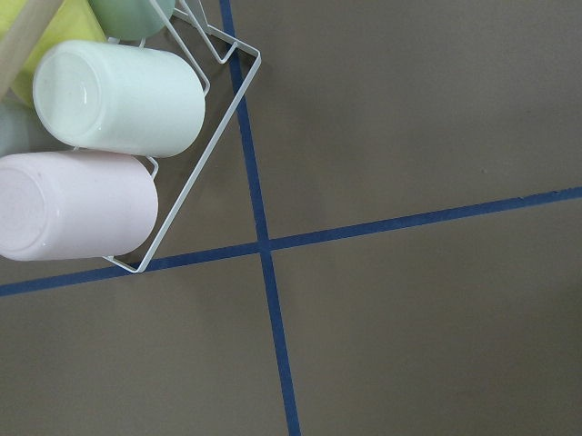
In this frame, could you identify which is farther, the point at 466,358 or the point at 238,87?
the point at 238,87

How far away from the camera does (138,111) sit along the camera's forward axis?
0.24 meters

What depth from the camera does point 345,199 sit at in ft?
1.24

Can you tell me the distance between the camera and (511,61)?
1.281ft

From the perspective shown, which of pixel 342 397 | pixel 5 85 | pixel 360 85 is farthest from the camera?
pixel 360 85

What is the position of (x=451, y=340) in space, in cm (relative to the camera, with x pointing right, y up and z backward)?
(13.8, -10.3, -36.4)

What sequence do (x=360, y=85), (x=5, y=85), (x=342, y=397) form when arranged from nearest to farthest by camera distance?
(x=5, y=85)
(x=342, y=397)
(x=360, y=85)

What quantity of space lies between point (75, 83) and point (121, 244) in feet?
0.33

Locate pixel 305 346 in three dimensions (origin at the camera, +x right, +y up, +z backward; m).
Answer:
(0.012, -0.109, -0.366)

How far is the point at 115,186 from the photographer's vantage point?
25.6 centimetres

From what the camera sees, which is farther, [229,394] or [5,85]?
[229,394]

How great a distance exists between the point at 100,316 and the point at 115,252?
127 mm

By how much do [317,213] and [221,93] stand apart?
14.3cm

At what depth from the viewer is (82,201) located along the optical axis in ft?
0.76

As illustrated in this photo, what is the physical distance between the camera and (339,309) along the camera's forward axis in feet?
1.21

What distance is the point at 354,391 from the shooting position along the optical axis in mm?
361

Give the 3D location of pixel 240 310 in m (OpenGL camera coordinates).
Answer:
(-0.044, -0.078, -0.370)

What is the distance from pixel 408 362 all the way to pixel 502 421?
0.300 ft

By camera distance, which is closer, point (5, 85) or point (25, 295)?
point (5, 85)

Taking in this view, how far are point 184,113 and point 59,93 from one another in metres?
0.07

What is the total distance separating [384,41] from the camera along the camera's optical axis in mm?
394

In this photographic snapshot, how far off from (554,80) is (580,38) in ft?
0.16

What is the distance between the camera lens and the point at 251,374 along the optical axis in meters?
0.36
